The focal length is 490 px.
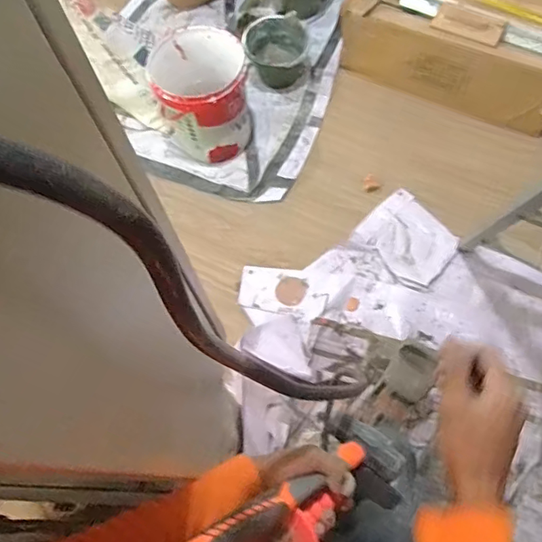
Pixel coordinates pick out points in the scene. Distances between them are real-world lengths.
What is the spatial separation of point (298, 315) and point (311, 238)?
0.983 ft

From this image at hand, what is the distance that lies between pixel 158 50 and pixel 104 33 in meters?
0.187

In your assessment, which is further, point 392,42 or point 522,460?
point 392,42

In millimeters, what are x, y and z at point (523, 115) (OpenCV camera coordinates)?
(939, -579, 1772)

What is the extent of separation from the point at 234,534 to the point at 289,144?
5.245ft

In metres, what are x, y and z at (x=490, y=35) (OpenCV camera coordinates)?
(0.786, -0.844, 1.708)

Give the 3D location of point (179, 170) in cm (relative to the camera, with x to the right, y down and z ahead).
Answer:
(-35.1, -39.3, 193.7)

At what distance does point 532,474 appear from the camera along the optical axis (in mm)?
1380

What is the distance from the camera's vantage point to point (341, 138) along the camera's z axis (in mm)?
1955

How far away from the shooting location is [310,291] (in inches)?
65.05

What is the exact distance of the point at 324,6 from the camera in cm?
214.2

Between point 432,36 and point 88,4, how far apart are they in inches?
46.96

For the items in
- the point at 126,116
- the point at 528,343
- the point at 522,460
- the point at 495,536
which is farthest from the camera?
the point at 126,116

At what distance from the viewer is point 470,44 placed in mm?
1723

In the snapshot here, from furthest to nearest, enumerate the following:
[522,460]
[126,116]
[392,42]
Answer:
[126,116]
[392,42]
[522,460]

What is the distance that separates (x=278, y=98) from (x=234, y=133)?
0.953 feet

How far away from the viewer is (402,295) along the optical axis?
1.618 meters

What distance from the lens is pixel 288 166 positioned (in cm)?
186.5

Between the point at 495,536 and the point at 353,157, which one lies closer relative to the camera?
the point at 495,536

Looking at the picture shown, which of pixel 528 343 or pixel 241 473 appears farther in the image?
pixel 528 343

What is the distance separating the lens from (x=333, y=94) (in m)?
1.970

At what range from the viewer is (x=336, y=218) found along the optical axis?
1.782m

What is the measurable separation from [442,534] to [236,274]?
132.1cm
